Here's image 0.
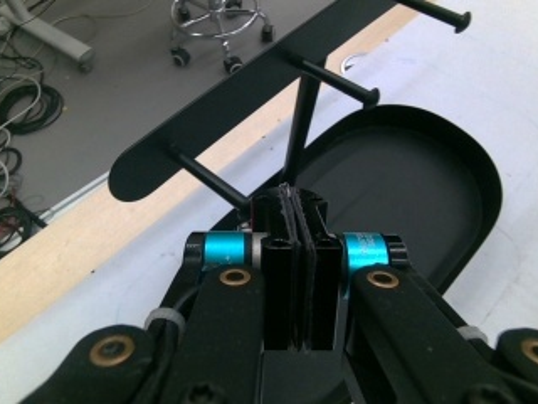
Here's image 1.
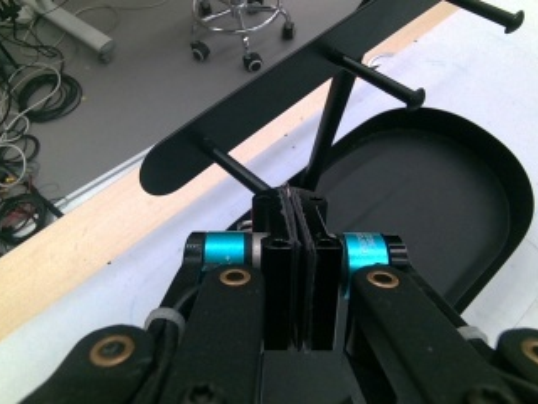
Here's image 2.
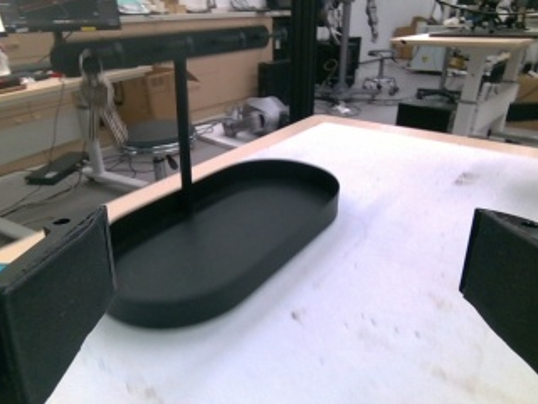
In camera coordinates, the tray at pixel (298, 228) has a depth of 13.3 in.
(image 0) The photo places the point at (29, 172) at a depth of 45.7 in.
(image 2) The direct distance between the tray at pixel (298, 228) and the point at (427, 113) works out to 80.0 in.
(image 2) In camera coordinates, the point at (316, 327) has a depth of 10.7 in.
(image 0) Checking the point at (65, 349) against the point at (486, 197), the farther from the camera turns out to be the point at (486, 197).
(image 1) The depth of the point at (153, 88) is 52.4 in.
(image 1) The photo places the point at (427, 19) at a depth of 17.8 in.
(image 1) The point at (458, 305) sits 10.9 in from the camera.
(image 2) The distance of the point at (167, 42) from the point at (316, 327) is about 10.4 in.
